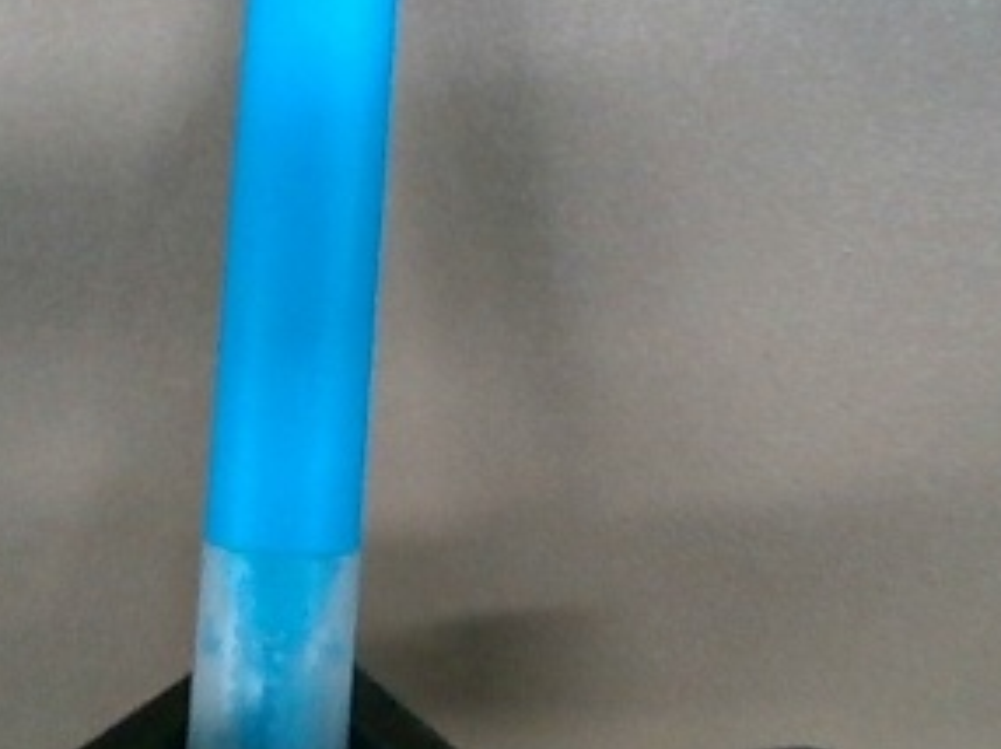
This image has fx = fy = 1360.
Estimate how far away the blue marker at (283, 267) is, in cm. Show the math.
Physical size ≈ 1.5 cm
Endpoints: (227, 264), (377, 274)
Size in the image = √((377 - 227)² + (274 - 264)²) = 150 px
Distance = focal length × physical size / size in the image = 1360 × 1.5 / 150 = 13.6 cm
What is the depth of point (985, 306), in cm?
16.1
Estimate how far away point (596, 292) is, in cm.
16.4
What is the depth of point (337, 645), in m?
0.130
